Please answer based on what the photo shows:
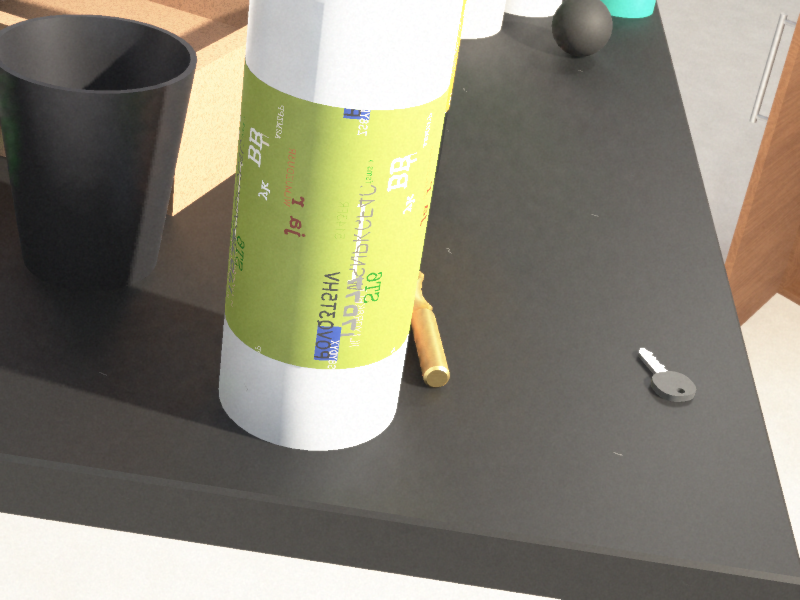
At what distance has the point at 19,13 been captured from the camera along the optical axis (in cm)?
89.8

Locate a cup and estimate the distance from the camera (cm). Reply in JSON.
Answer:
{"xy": [92, 143], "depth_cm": 58.1}

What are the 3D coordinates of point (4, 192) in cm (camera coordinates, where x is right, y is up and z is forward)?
(-20.2, 5.5, 69.8)

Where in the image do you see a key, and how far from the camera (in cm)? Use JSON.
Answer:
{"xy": [667, 380], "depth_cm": 62.5}

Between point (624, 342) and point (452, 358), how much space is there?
9.0 cm

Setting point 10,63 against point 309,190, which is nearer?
point 309,190

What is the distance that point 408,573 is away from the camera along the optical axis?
1.764ft

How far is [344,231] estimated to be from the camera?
0.500 meters

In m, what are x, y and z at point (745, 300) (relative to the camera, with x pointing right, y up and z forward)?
(0.580, -0.001, 2.296)

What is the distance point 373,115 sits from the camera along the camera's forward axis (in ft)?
1.565

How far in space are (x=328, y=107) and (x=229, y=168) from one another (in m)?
0.277

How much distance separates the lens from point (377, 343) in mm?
535

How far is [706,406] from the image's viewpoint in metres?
0.617

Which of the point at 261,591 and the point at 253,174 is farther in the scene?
the point at 261,591

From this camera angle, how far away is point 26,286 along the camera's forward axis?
2.055ft

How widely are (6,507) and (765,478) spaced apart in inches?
12.25

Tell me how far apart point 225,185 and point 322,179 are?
0.846 ft

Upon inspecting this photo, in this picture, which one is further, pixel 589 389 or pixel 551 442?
pixel 589 389

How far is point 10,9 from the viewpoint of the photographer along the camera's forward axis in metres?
0.902
